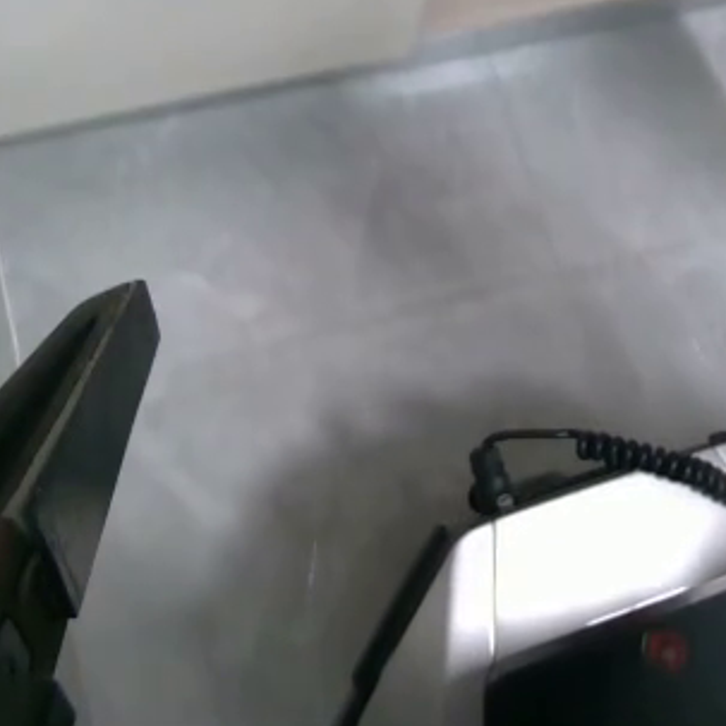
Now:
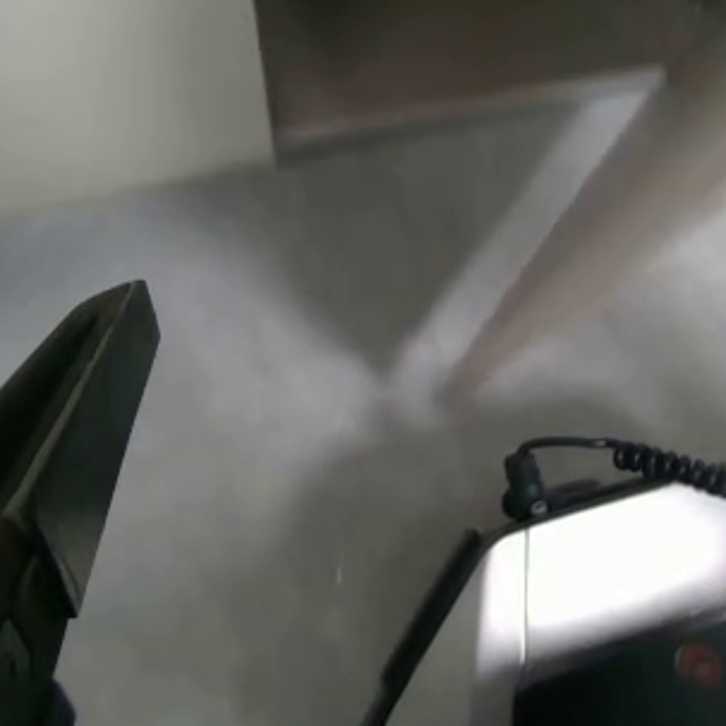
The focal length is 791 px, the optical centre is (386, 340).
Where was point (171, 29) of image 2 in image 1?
out of view
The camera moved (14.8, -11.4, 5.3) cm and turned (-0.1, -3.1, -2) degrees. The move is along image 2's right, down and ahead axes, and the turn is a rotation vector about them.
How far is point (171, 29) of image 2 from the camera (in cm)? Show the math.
Same point in image 1: out of view, so can't triangulate
Depth ≈ 43.5 cm
